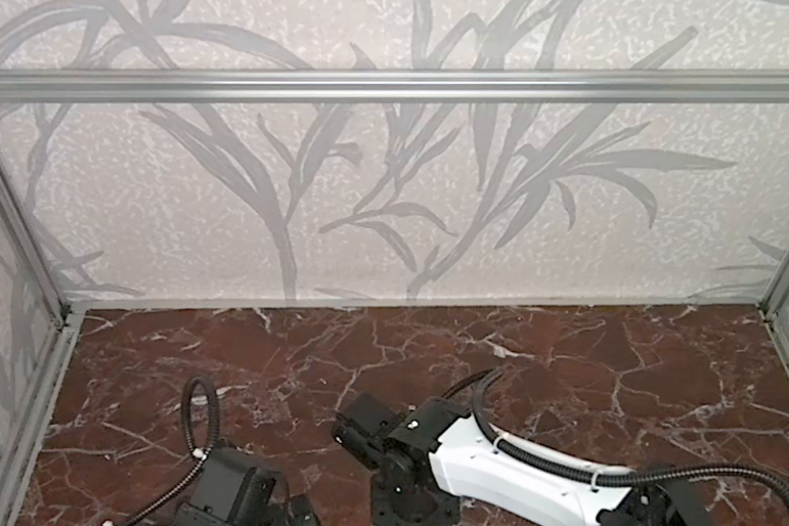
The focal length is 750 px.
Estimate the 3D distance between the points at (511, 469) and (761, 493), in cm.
57.3
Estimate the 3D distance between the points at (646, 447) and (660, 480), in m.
0.547
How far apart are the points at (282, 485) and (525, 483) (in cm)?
21.6
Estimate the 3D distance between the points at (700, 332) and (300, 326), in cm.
64.5
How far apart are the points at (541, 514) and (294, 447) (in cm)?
51.9
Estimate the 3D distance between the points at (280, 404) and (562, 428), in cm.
41.3
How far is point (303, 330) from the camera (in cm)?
122.0
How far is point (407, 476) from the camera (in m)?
0.699
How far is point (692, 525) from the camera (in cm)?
56.9
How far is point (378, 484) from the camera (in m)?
0.873
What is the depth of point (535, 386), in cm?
114.5
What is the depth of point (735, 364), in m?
1.167
